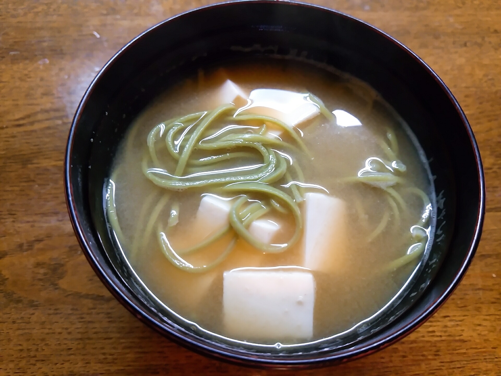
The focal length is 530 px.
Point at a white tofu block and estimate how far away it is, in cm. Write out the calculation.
Location: (268, 304)
Opposite edges: (223, 300), (313, 307)
Size in the image = √((313 − 223)² + (307 − 300)²) = 90 px
True size ≈ 2.7 cm
Distance from the camera = focal length × true size ÷ size in the image = 530 × 2.7 ÷ 90 = 15.9 cm
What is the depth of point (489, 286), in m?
0.16
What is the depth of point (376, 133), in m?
0.18
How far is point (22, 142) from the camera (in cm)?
17.4
